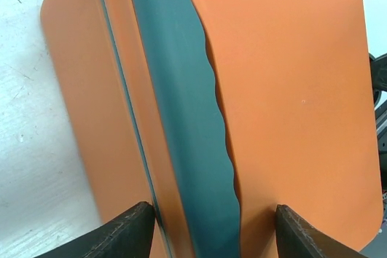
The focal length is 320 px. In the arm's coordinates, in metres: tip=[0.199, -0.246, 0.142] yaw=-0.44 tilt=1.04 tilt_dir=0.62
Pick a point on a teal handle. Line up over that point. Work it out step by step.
Teal handle: at (193, 141)
Where the gripper would land: (212, 209)
Error right in the picture ≈ -0.024 m
Error up in the picture ≈ 0.031 m
Picture right, in the arm's axes = (cos(yaw), sin(yaw)) = (cos(-0.44), sin(-0.44)) = (0.905, -0.426)
Picture up, in the arm's axes = (-sin(yaw), cos(yaw)) = (0.426, 0.905)
Move = error right × picture right + error up × picture up = -0.024 × (0.905, -0.426) + 0.031 × (0.426, 0.905) = (-0.009, 0.038) m
New position = tip + move = (0.199, -0.246) + (-0.009, 0.038) = (0.190, -0.208) m
Distance to move = √((-0.009)² + 0.038²) = 0.039 m
Lined up before moving (within 0.02 m)? 0.039 ≥ 0.02, so no
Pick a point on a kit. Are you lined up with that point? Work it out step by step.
Kit: at (295, 105)
Where the gripper would land: (212, 209)
Error right in the picture ≈ 0.036 m
Error up in the picture ≈ 0.051 m
Picture right, in the arm's axes = (cos(yaw), sin(yaw)) = (cos(-0.44), sin(-0.44)) = (0.905, -0.426)
Picture up, in the arm's axes = (-sin(yaw), cos(yaw)) = (0.426, 0.905)
Move = error right × picture right + error up × picture up = 0.036 × (0.905, -0.426) + 0.051 × (0.426, 0.905) = (0.054, 0.031) m
New position = tip + move = (0.199, -0.246) + (0.054, 0.031) = (0.253, -0.215) m
Distance to move = √(0.054² + 0.031²) = 0.062 m
Lined up (within 0.02 m)? 0.062 ≥ 0.02, so no
